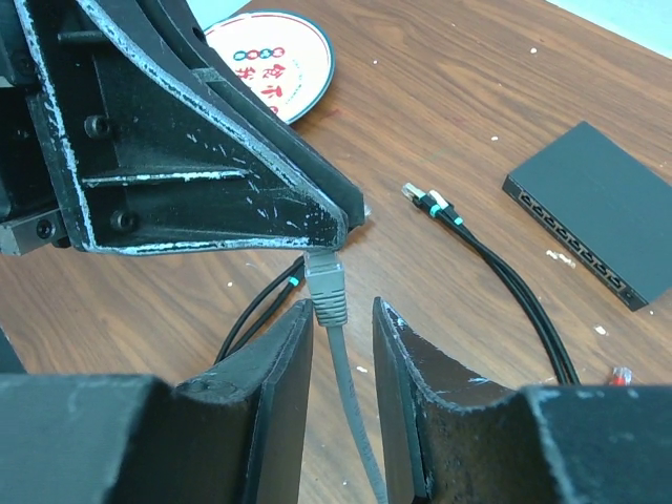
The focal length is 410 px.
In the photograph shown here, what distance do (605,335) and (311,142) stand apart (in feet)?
1.113

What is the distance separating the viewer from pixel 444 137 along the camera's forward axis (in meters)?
0.438

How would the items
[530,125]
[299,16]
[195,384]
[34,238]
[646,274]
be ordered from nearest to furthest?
[195,384] → [34,238] → [646,274] → [530,125] → [299,16]

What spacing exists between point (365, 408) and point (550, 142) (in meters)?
0.322

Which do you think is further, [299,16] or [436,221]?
[299,16]

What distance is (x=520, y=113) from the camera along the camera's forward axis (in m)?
0.439

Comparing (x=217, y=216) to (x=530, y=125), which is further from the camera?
(x=530, y=125)

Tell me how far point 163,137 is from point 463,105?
0.402 meters

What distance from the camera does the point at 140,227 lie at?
0.133 metres

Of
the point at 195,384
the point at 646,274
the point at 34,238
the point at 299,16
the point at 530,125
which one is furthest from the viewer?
the point at 299,16

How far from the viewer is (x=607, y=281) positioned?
0.353 meters

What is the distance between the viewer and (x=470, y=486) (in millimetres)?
46

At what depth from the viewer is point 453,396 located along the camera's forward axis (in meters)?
0.071

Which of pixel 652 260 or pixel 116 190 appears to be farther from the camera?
pixel 652 260

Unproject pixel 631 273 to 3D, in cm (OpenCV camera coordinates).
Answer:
(23.6, 1.2, 33.6)

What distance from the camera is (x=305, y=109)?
45.4cm

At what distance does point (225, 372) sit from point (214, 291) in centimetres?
33.1

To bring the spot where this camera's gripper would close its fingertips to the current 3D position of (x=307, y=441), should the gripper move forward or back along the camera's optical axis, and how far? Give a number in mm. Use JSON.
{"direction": "forward", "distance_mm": 188}

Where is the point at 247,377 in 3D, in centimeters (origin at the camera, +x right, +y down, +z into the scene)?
(-1.9, 2.3, 8.1)

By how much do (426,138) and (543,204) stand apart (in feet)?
0.460

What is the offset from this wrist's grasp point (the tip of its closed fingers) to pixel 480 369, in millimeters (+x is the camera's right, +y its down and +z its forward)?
(115, 74, 194)

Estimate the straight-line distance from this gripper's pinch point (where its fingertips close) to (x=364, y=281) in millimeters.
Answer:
237

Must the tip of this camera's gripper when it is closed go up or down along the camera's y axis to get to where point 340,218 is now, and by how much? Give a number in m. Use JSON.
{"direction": "up", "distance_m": 0.030}

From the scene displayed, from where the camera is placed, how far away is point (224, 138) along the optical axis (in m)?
0.117

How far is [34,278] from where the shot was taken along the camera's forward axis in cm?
42.9

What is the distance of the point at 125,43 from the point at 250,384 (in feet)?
0.296

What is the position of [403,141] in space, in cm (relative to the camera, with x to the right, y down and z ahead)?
(6.4, -12.6, 44.2)
